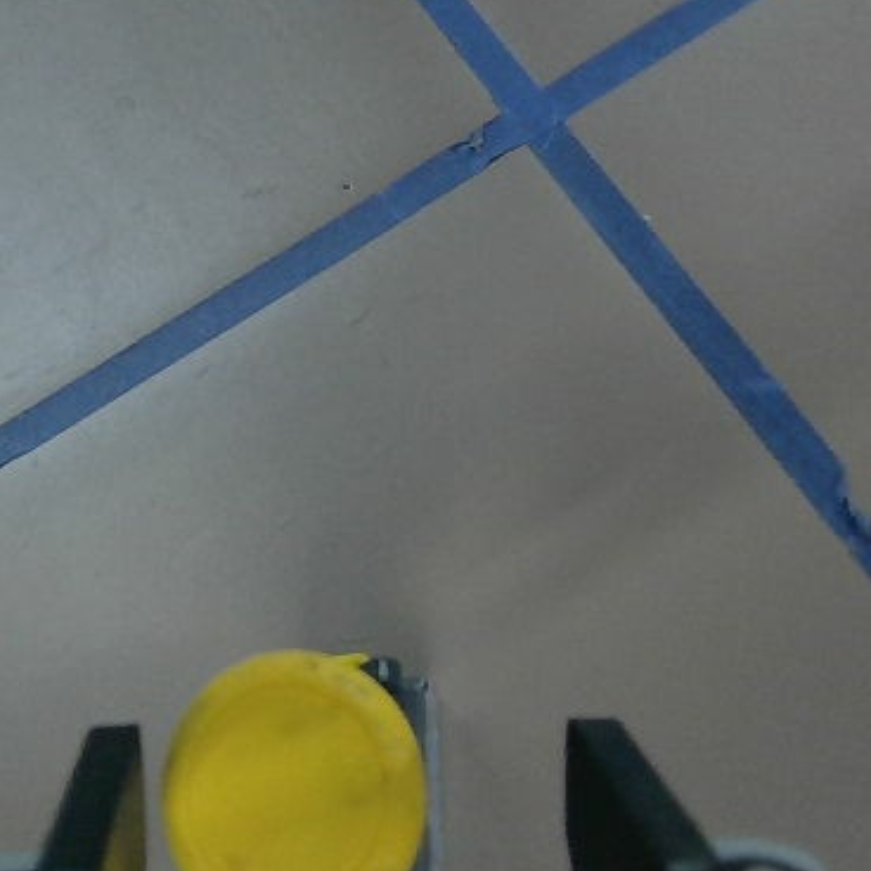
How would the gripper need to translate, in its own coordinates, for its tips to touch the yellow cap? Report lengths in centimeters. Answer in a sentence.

Expressed in the hand's own frame, the displacement to the yellow cap is 0.9 centimetres to the left, 0.5 centimetres up and 0.6 centimetres back.

